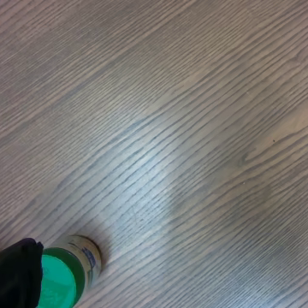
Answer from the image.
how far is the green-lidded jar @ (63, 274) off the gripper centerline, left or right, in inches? left 4.7 in
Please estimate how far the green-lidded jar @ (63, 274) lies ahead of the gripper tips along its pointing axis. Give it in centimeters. 11.6 cm
